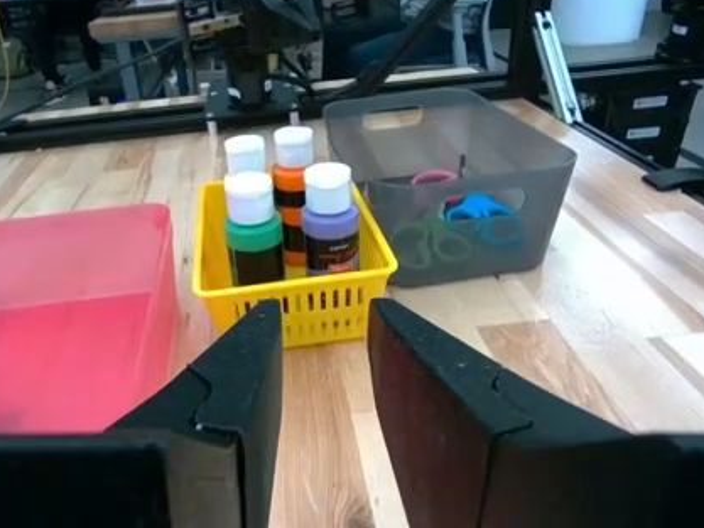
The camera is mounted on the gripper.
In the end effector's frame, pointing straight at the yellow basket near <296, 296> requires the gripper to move down.
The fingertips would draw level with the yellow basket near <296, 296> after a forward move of 0.177 m.
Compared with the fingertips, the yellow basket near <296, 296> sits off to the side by 0.003 m to the left.
